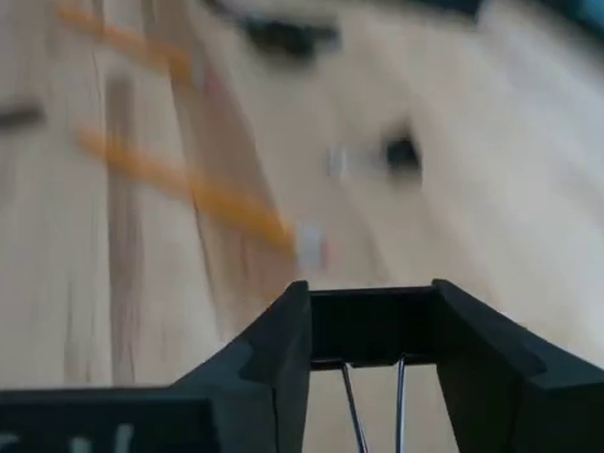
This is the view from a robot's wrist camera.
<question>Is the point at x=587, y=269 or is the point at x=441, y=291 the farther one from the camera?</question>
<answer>the point at x=587, y=269</answer>
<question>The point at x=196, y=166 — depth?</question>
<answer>roughly 24.9 cm</answer>
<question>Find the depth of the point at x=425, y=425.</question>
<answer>roughly 15.6 cm</answer>
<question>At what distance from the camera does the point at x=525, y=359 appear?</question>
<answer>roughly 6.2 cm</answer>
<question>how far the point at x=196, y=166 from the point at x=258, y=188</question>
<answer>roughly 4.2 cm</answer>
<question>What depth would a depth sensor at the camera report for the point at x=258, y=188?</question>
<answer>roughly 23.8 cm</answer>
